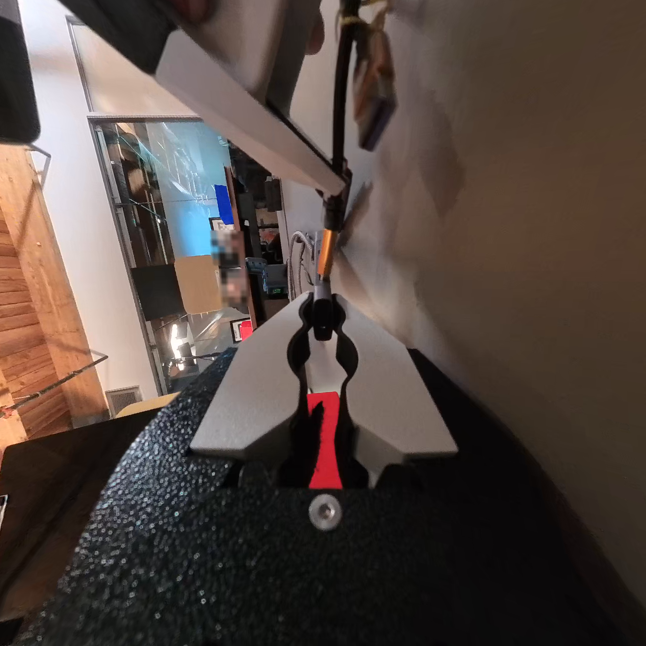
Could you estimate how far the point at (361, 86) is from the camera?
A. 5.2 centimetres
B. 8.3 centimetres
B.
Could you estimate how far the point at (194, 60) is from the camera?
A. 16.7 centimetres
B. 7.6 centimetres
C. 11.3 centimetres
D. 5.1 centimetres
B.
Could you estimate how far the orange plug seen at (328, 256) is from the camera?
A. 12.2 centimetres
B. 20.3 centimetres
A.
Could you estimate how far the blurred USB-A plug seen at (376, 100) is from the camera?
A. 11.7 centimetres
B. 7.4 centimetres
B.
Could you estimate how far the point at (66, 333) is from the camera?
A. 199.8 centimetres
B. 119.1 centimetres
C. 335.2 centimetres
C.
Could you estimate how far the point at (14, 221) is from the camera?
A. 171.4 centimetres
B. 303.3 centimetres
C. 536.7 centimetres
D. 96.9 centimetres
B.
